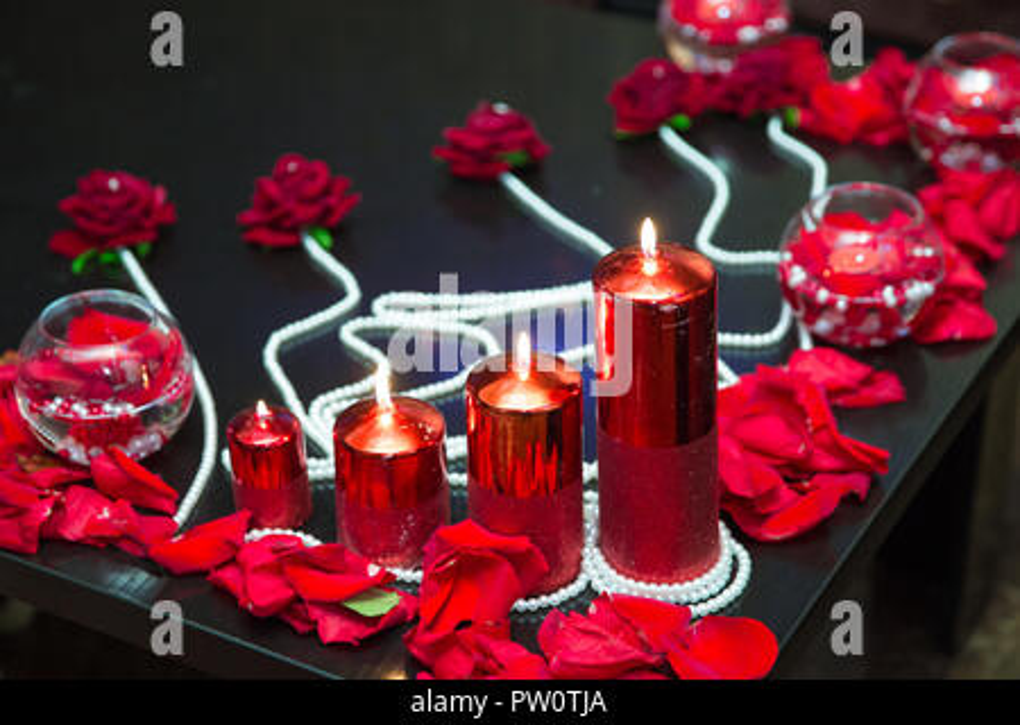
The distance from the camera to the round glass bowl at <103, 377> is 126.0 cm.
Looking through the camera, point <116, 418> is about 126.4 cm away.
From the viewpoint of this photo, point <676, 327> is 111.7 cm away.
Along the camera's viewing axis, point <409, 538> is 118.4 cm out.
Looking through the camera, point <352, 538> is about 118.9 cm away.
